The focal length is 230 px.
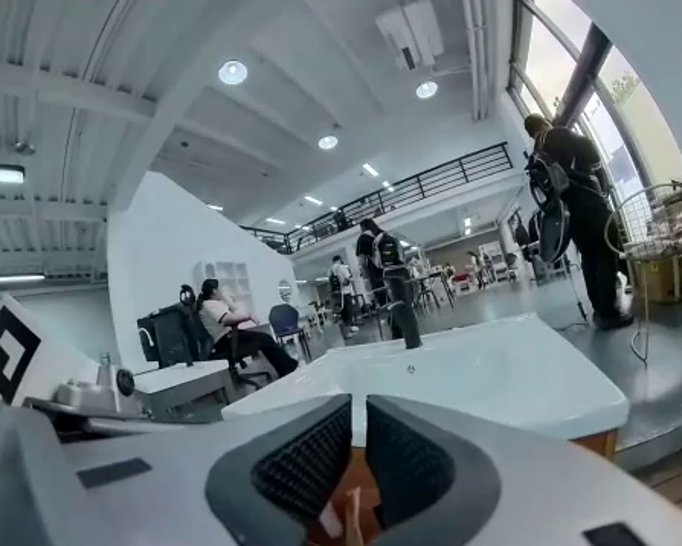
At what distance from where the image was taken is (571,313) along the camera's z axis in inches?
55.17

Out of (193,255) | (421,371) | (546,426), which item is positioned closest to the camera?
(546,426)

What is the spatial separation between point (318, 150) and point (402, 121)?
9.151 feet

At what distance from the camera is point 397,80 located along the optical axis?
4589 mm

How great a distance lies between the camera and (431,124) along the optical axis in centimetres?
554.4

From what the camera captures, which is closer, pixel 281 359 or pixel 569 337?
pixel 569 337

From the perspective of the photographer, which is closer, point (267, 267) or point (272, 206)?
point (267, 267)

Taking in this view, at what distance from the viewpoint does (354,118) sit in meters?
6.090

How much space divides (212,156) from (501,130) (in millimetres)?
7932

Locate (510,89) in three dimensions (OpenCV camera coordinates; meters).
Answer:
(3.660, -4.202, 3.608)

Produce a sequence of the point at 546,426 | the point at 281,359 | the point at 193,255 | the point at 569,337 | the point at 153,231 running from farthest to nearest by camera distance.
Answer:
the point at 193,255, the point at 153,231, the point at 281,359, the point at 569,337, the point at 546,426

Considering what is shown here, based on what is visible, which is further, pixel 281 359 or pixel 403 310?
pixel 281 359

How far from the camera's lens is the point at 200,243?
3848mm

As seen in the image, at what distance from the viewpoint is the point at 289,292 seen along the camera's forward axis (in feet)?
18.284

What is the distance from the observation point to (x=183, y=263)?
3.433 m

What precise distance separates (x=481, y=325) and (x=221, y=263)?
4.480 metres

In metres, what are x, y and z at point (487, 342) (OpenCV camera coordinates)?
(0.283, 0.134, 0.386)

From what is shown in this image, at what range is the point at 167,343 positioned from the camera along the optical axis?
222.2 centimetres

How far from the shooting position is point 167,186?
349.3cm

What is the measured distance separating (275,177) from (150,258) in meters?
5.868

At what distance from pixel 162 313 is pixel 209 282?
79.8 cm

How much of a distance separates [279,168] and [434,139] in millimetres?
5061

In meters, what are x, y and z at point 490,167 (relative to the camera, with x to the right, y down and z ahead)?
(3.772, -2.781, 4.948)
